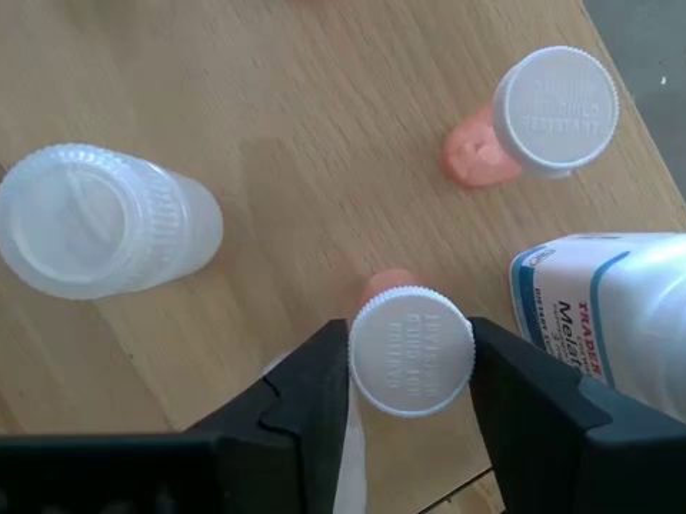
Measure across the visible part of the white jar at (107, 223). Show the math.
Actual span ≈ 2.9 cm
Endpoints: (107, 150), (107, 296)
Span in pixels = 296 - 150 = 146 px
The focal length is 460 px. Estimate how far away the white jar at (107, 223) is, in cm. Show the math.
Distance = focal length · actual span / span in pixels = 460 · 2.9 / 146 = 9.1 cm
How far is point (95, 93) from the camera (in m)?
0.15
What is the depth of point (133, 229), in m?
0.09
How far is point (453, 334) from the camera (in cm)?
9.5
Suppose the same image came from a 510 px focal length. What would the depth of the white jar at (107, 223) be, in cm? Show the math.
Distance = focal length · actual span / span in pixels = 510 · 2.9 / 146 = 10.1 cm
